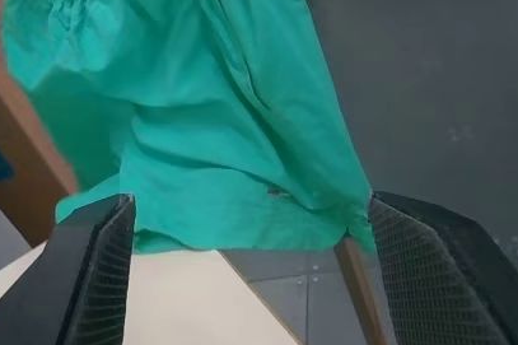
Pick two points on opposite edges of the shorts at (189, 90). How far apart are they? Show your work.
Real size ~ 25.3 cm
Endpoints: (52, 138), (319, 45)
Apparent size = sqrt((319 - 52)**2 + (138 - 45)**2) = 283 px
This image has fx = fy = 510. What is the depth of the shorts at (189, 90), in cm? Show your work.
Distance from the camera = focal length * real size / apparent size = 510 * 25.3 / 283 = 45.6 cm
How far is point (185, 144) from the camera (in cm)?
44.0
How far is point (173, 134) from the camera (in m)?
0.443
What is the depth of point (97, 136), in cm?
47.0
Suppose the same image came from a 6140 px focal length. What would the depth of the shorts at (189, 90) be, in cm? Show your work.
Distance from the camera = focal length * real size / apparent size = 6140 * 25.3 / 283 = 548.9 cm
